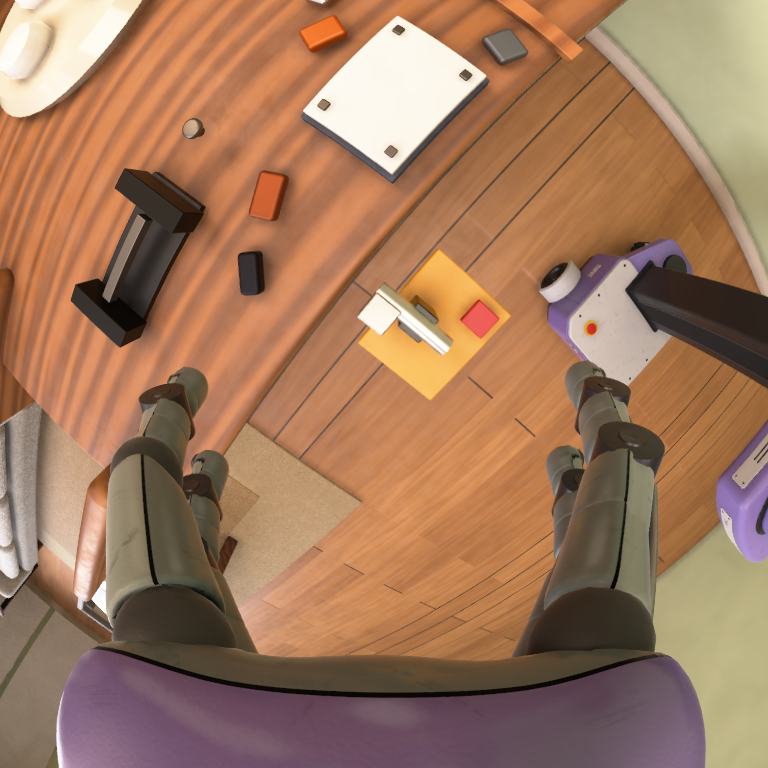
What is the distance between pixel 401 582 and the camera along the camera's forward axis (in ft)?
5.755

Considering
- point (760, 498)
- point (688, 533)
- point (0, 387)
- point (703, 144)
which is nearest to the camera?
point (760, 498)

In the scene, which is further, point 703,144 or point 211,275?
point 703,144

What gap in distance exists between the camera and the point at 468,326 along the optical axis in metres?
0.423

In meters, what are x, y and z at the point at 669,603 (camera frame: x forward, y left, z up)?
(1.568, -1.807, -1.389)

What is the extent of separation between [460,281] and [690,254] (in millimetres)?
1341

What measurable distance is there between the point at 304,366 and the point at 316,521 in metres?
0.738

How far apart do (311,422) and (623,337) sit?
1.131m

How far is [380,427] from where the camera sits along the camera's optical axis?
1.392m

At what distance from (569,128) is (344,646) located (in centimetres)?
302.0

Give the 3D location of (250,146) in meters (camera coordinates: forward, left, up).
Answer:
(0.377, 0.166, 0.296)

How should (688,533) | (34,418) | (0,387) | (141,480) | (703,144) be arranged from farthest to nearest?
(688,533) > (34,418) > (703,144) > (0,387) > (141,480)

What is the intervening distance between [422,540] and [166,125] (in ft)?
5.665

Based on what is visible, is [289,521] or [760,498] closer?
[760,498]

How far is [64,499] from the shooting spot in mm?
1732

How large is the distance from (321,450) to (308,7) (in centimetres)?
138.1

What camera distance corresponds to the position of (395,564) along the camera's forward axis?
66.76 inches

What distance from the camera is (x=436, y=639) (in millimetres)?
2001

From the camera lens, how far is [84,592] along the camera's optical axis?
0.487 metres

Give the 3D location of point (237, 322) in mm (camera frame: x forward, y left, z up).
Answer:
(468, 196, 82)

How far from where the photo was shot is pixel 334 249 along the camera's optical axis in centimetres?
42.7

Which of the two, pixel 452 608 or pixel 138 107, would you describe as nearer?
pixel 138 107

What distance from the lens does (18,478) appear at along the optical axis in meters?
1.313
